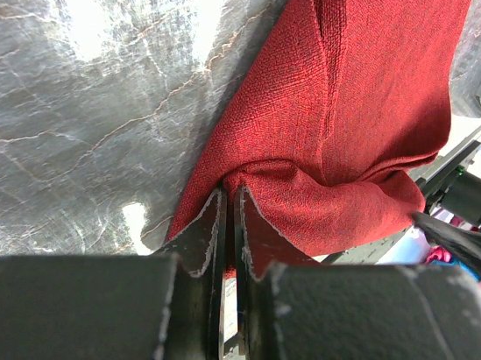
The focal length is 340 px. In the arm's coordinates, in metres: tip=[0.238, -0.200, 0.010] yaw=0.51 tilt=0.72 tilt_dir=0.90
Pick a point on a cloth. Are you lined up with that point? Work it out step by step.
Cloth: pixel (339, 108)
Spot straight below the gripper: (221, 186)
Gap right in the image ≈ 0.079 m
Gap up in the image ≈ 0.012 m
Image right, in the arm's axes = (cos(yaw), sin(yaw)) = (cos(0.51), sin(0.51)) = (0.873, 0.488)
Image up, in the arm's axes = (-sin(yaw), cos(yaw)) = (-0.488, 0.873)
Move = gap right × image right + gap up × image up = 0.079 × (0.873, 0.488) + 0.012 × (-0.488, 0.873) = (0.063, 0.049) m
Target = tip + move = (0.238, -0.200) + (0.063, 0.049) = (0.301, -0.151) m
Distance to move = √(0.063² + 0.049²) = 0.080 m
Lined up (within 0.02 m)? 0.080 ≥ 0.02, so no
